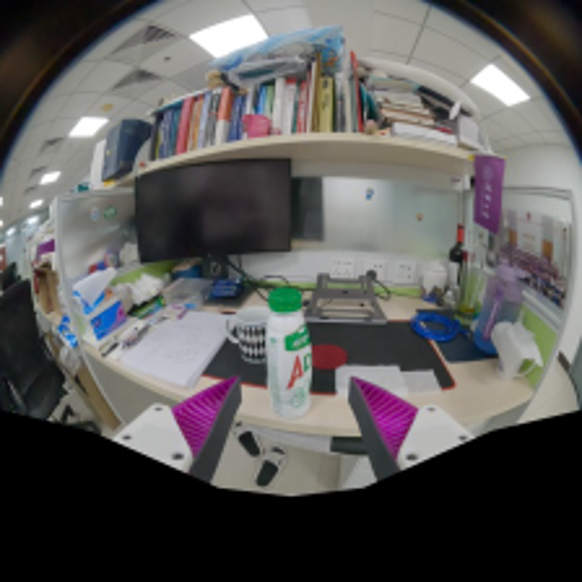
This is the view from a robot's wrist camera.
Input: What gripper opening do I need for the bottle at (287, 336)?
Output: about 0.049 m
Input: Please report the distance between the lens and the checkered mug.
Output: about 0.412 m
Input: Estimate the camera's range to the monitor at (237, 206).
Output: about 0.700 m
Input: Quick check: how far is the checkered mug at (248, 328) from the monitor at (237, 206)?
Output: about 0.461 m
